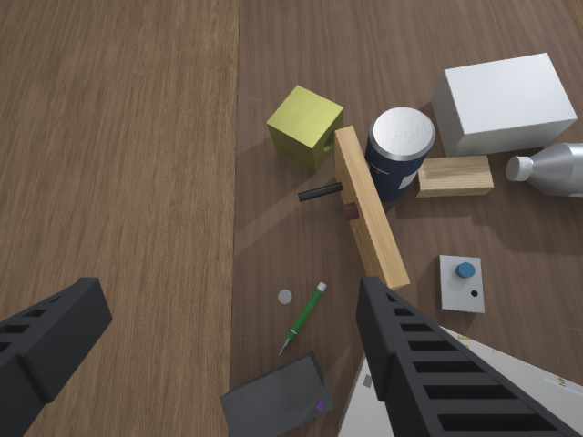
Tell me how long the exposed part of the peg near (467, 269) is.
Around 1 cm.
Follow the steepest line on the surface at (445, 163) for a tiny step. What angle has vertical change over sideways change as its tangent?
Around 0°.
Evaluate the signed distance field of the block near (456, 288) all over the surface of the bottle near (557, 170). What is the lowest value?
Around 11 cm.
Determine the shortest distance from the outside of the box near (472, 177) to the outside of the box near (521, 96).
Around 1 cm.
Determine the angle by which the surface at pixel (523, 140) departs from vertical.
Around 0°.
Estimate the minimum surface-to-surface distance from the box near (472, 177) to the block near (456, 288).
Around 8 cm.
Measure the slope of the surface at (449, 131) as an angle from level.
Around 90°.
